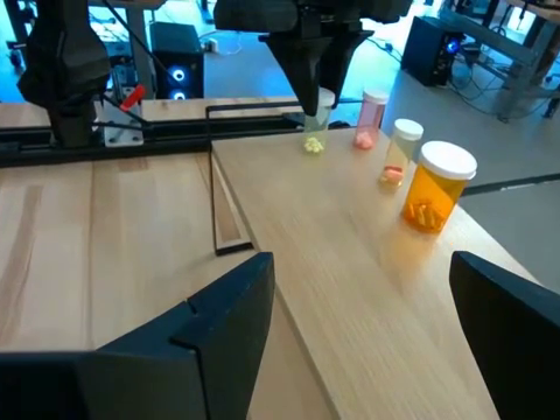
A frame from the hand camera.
> Measuring how far the yellow vial at column 314, row 142 is from the orange bottle at column 434, row 187, with the tape's end hooked on the yellow vial at column 314, row 142, which way does the tape run across the photo: right or left?
right
> If the image were mirrored left-to-right, which side would the orange bottle at column 434, row 187 be on relative to the yellow vial at column 314, row 142, left or right?
left
> Laying a cloth over one half of the frame, right or left, which half leaves the pink bottle at column 369, row 121 covered?
right
> To move the pink bottle at column 369, row 121 to the centre of the picture, should it be slid left or right?
left
> If you slide a card upward over the picture from the bottom, which of the orange bottle at column 434, row 187 or the pink bottle at column 369, row 121 disappears sooner?
the orange bottle
